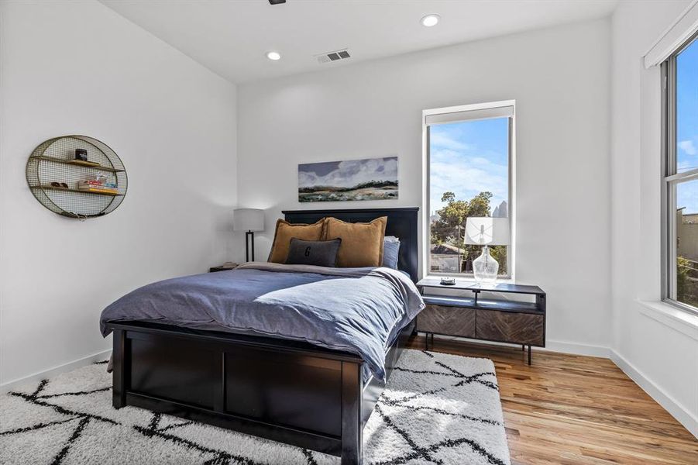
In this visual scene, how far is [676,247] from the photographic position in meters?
2.27

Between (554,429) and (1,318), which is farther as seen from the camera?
(1,318)

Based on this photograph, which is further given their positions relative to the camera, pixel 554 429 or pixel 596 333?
pixel 596 333

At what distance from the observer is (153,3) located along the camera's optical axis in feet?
9.22

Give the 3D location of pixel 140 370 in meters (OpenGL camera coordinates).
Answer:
(-1.20, -0.79, -1.96)

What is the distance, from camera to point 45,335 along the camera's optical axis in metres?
2.48

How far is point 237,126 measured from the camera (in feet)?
14.4

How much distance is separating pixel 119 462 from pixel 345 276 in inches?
63.6

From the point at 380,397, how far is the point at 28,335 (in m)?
2.47

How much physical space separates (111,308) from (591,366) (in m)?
3.45

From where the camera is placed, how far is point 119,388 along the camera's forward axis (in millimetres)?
1978

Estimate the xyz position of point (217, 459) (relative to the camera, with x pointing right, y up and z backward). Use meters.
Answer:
(-0.61, -1.05, -1.58)

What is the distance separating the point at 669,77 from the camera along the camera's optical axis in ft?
7.57

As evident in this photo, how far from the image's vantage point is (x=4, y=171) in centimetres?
225

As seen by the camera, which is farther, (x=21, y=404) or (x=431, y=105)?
(x=431, y=105)

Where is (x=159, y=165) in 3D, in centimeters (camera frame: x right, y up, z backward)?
(-186, 66, -334)

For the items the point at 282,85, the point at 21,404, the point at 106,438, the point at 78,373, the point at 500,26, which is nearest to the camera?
the point at 106,438

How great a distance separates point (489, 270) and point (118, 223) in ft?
10.9

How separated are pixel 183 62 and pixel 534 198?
3.79 m

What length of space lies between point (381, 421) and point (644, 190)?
7.96 ft

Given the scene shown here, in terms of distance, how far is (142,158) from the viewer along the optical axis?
3.18 metres

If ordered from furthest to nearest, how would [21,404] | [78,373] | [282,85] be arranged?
1. [282,85]
2. [78,373]
3. [21,404]

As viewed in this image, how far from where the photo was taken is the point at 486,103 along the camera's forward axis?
3.35 metres
